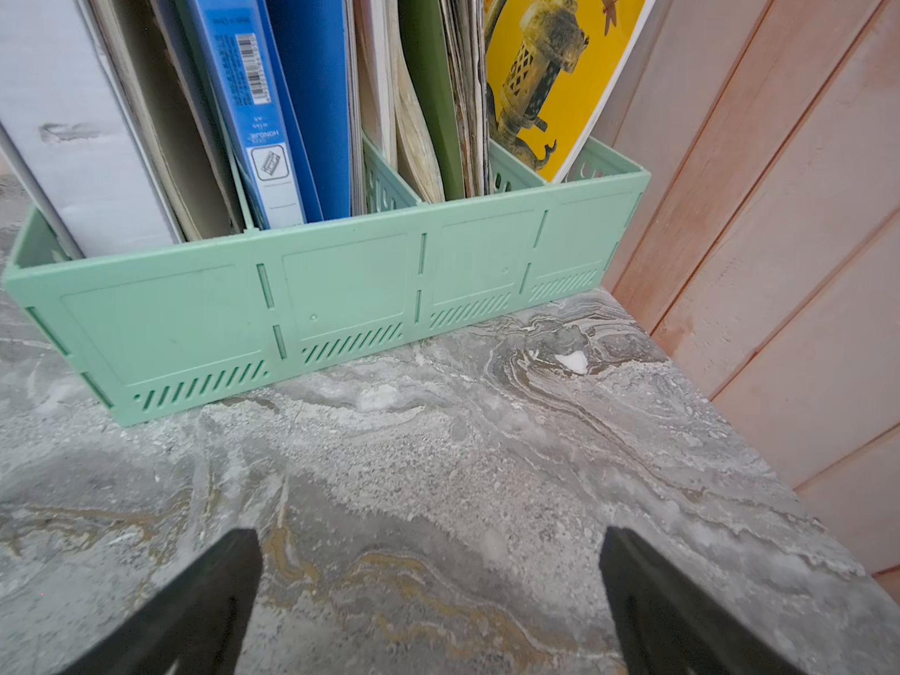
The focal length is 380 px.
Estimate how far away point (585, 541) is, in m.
0.177
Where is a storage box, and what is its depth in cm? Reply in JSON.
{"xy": [183, 324], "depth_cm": 17.0}
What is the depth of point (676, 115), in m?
0.300
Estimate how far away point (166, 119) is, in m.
0.172
